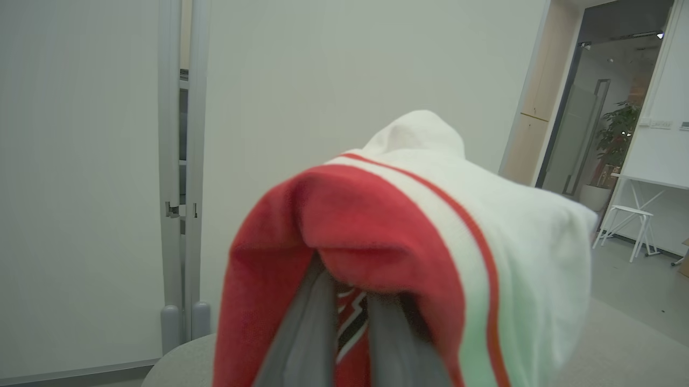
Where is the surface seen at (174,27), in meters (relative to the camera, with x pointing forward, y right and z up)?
(0.509, -0.343, 0.373)

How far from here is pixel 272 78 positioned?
23.85 inches

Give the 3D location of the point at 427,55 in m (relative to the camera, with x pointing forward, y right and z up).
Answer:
(0.719, 0.225, 0.437)

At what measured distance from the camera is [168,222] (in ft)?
2.02

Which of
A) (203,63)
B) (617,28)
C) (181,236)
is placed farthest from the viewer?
(617,28)

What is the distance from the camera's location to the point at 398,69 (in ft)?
2.31

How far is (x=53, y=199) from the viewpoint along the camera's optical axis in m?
0.52

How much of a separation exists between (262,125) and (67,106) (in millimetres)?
375

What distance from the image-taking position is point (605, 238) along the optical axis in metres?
2.85

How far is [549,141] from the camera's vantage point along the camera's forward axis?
10.216 ft

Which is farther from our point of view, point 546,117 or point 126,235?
point 546,117

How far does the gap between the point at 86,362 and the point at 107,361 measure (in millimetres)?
47

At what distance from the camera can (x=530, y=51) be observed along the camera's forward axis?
2.765 ft

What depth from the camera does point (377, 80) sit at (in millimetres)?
694

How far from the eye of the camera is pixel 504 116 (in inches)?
35.16

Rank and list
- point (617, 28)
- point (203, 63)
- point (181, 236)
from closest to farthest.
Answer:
point (203, 63) < point (181, 236) < point (617, 28)

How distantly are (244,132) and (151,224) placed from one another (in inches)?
12.05

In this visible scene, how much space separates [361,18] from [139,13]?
0.47m

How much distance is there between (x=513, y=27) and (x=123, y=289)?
51.99 inches

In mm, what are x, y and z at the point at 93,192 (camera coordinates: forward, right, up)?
(540, -538, 45)

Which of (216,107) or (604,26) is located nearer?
(216,107)

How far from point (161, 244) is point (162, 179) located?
16.0cm

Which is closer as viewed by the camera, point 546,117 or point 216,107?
point 216,107
